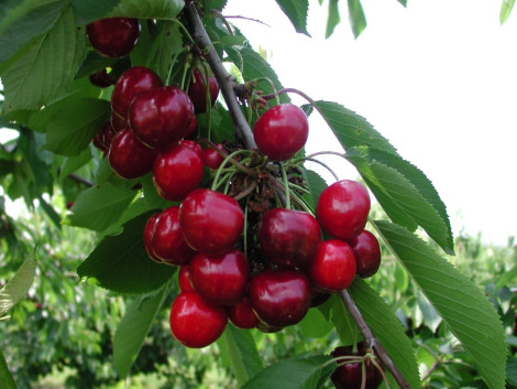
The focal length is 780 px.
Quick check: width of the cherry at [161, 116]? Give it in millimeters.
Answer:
25 mm.
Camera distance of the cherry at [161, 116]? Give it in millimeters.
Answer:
293 mm.
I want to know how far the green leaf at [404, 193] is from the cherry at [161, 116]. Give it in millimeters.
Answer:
105 mm.
